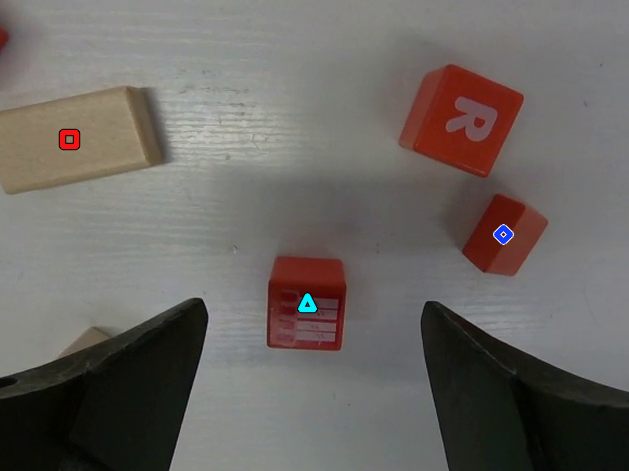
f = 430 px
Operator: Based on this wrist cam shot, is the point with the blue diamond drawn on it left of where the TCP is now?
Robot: No.
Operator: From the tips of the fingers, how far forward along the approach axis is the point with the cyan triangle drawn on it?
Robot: About 1.0 centimetres along the axis.
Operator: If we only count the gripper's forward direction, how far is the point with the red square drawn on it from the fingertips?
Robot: Something like 5.3 centimetres.
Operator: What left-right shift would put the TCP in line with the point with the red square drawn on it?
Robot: 9.1 centimetres left, roughly.
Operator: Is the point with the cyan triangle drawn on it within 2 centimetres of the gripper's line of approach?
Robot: Yes.
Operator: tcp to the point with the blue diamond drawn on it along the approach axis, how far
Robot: Approximately 3.1 centimetres.
